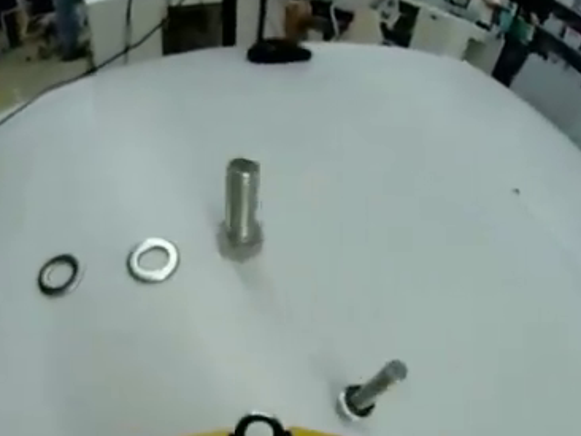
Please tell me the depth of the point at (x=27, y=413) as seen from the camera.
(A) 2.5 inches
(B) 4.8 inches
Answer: (B)
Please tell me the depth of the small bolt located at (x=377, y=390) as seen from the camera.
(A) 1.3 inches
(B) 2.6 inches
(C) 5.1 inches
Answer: (C)
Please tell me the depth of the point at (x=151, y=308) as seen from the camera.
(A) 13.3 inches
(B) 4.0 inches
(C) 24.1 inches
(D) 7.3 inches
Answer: (D)
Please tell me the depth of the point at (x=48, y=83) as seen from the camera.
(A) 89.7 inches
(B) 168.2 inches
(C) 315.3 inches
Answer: (A)
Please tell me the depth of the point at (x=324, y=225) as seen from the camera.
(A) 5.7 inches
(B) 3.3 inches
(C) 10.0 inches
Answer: (C)
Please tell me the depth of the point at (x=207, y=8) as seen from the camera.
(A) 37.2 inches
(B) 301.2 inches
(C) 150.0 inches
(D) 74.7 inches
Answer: (D)
